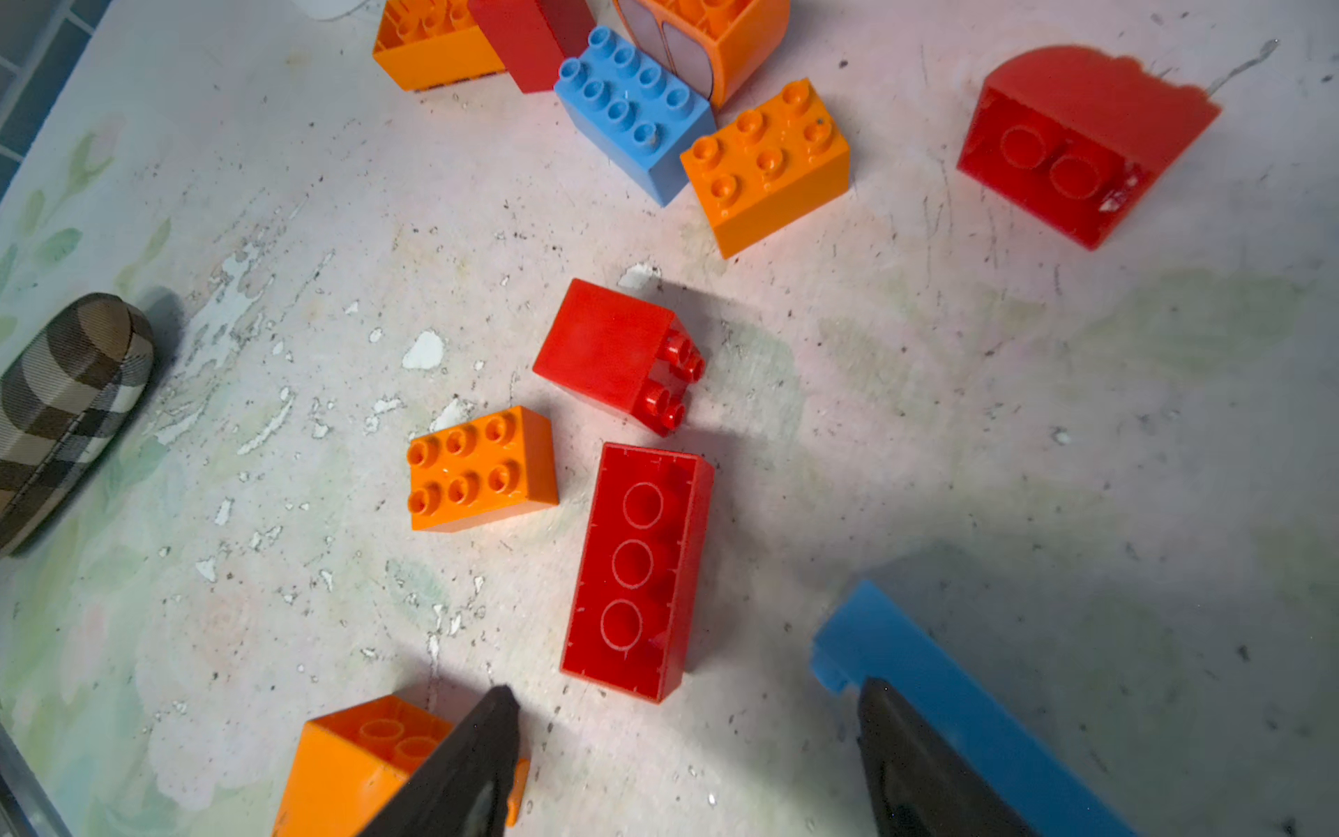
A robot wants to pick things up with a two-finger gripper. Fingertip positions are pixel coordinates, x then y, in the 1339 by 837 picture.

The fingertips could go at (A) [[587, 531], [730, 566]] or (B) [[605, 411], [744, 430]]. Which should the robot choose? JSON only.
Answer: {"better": "A", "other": "slips"}

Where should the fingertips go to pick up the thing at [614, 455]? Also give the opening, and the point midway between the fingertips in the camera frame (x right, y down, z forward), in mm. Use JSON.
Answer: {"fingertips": [[577, 545], [734, 582]], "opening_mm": 55, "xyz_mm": [-8, 39, 152]}

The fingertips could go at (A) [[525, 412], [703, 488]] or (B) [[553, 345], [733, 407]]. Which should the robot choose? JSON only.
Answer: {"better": "B", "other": "blocked"}

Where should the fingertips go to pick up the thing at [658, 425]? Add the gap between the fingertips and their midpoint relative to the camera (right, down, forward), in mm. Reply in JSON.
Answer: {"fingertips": [[614, 273], [663, 481]], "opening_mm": 76, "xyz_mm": [-14, -21, 166]}

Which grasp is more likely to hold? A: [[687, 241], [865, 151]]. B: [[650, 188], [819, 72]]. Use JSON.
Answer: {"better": "A", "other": "slips"}

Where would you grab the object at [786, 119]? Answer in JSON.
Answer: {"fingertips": [[678, 255], [856, 107]]}

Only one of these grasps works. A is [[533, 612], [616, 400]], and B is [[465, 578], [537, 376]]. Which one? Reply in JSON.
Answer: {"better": "B", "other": "slips"}

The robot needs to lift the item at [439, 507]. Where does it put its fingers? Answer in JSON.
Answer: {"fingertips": [[486, 403], [496, 554]]}

